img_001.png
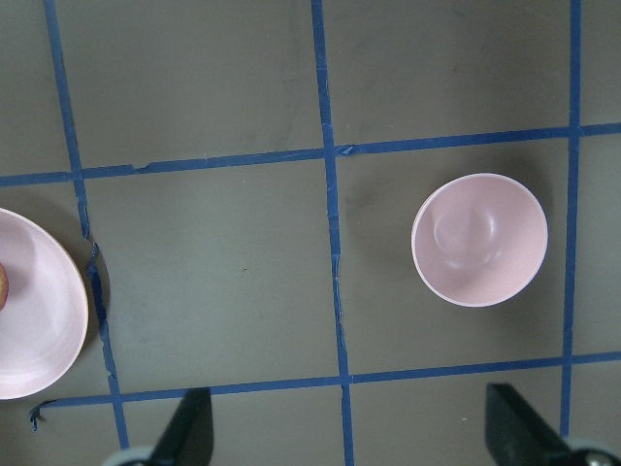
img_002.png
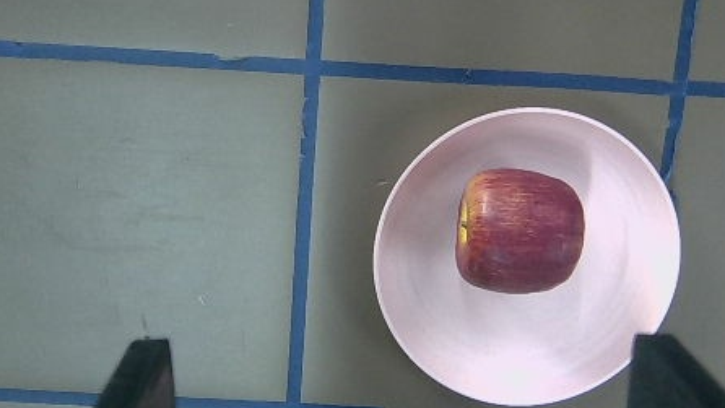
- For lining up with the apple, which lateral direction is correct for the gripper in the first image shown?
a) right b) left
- b
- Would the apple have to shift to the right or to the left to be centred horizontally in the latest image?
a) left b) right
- a
